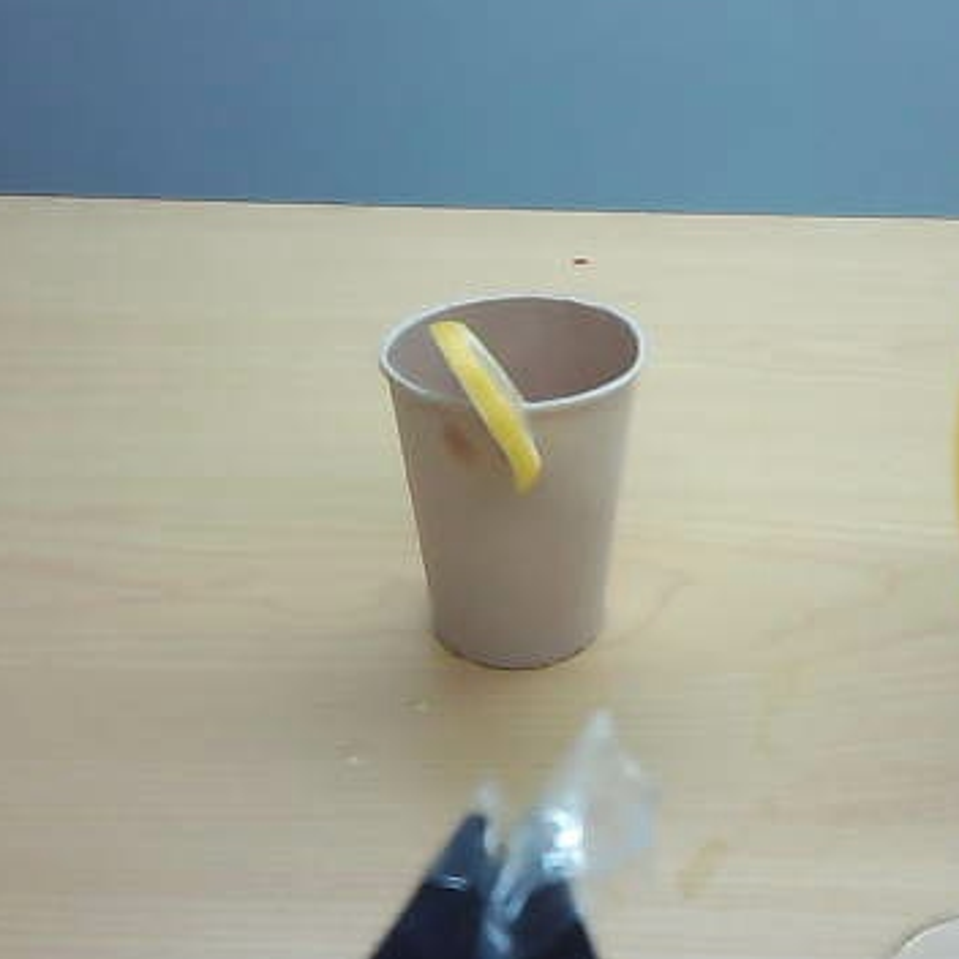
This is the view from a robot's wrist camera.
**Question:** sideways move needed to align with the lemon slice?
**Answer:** Left by 2.2 centimeters

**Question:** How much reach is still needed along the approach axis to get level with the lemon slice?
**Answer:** Roughly 18.4 centimeters

